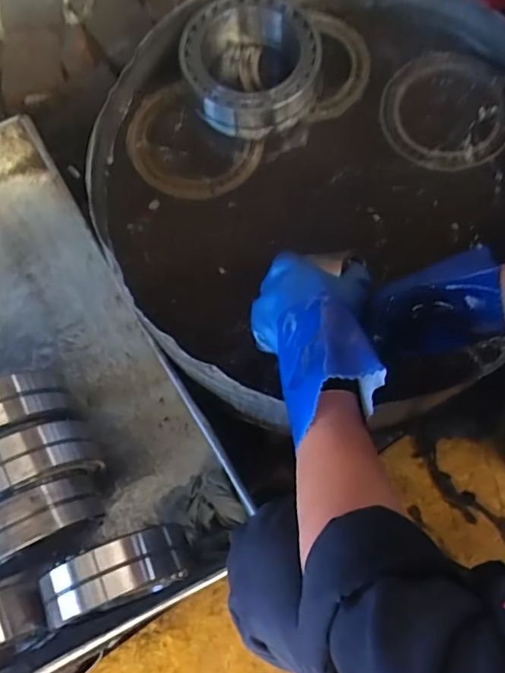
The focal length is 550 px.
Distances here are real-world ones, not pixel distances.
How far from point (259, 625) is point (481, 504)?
1.885ft

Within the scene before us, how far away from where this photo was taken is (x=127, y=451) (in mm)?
786

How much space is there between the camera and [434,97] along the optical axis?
698mm

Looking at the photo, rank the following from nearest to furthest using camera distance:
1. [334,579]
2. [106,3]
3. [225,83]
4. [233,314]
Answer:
[334,579]
[233,314]
[225,83]
[106,3]

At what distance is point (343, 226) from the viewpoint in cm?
64.8

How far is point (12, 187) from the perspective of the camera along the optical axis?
0.90 metres

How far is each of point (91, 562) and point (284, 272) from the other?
0.37 meters

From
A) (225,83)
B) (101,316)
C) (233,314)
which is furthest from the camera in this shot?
(101,316)

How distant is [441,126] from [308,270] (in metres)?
0.31

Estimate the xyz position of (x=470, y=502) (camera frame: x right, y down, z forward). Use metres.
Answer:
(0.345, 0.264, 0.844)

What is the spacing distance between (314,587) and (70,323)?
23.94 inches

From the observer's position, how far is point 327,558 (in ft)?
1.13

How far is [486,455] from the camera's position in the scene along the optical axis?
0.86m

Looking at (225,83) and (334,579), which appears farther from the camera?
(225,83)

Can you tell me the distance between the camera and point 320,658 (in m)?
0.33

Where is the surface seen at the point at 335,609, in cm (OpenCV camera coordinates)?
(5.1, 16.6, 32.3)

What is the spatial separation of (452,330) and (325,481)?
226 mm

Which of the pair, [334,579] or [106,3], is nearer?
[334,579]

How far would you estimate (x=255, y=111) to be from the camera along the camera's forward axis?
2.175 ft

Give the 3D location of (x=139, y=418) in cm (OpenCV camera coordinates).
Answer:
(-16.4, 12.0, 79.5)

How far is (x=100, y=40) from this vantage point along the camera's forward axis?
1.16m

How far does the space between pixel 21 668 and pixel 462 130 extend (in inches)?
34.22

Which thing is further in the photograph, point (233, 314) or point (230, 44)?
point (230, 44)
